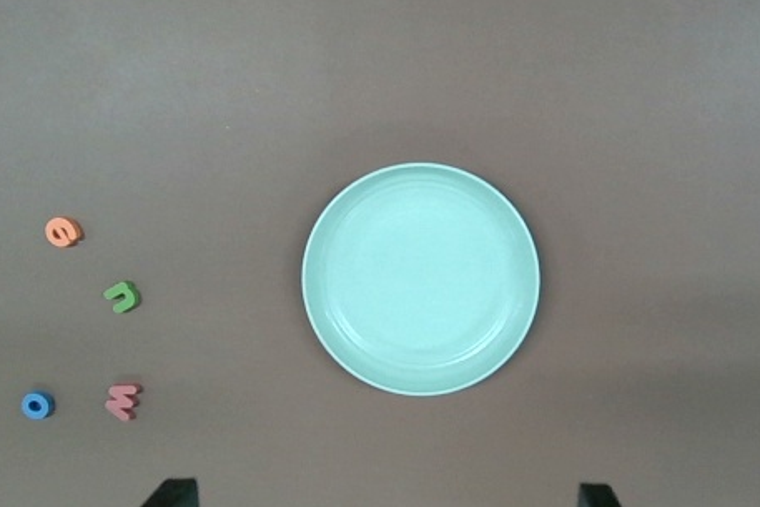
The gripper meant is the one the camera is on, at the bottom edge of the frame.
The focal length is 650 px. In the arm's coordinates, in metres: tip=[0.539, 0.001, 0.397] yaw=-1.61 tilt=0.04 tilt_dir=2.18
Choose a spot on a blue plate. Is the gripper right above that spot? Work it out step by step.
Blue plate: at (419, 260)
Going straight down, the gripper lands at: (435, 267)
Offset right in the image ≈ -0.013 m
Offset up in the image ≈ 0.006 m
Image right, in the arm's axes = (cos(yaw), sin(yaw)) = (cos(-1.61), sin(-1.61)) = (-0.039, -0.999)
Image up, in the arm's axes = (-sin(yaw), cos(yaw)) = (0.999, -0.039)
Move = offset right × image right + offset up × image up = -0.013 × (-0.039, -0.999) + 0.006 × (0.999, -0.039) = (0.007, 0.013) m
New position = tip + move = (0.539, 0.001) + (0.007, 0.013) = (0.546, 0.014) m
Length of the move = √(0.007² + 0.013²) = 0.015 m
Lined up (within 0.02 m)? 0.015 < 0.02, so yes
